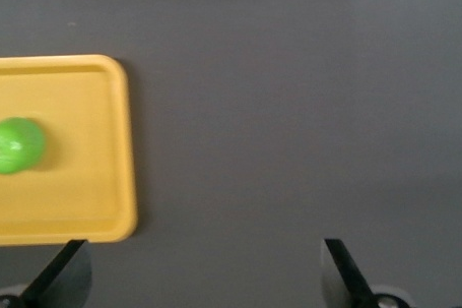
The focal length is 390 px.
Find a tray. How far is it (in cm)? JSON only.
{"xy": [77, 194], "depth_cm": 58.1}
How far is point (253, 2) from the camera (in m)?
0.546
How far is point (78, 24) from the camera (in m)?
0.546
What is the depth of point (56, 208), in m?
0.583
